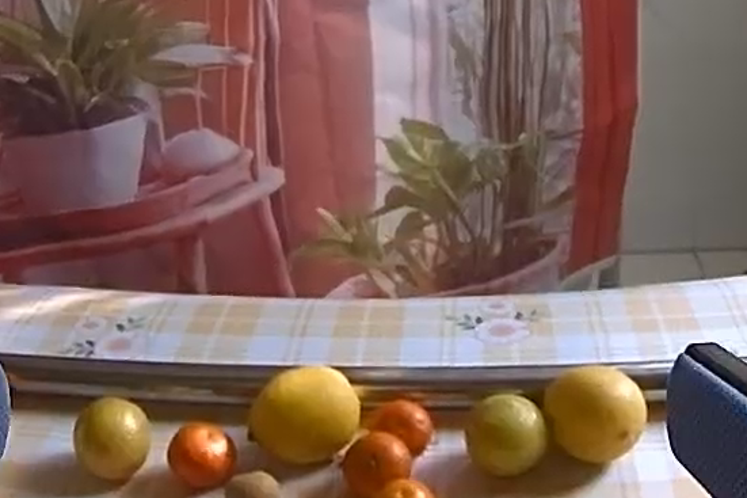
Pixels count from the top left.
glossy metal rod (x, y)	<170, 369>
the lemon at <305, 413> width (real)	2 in
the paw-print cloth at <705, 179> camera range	Not in frame
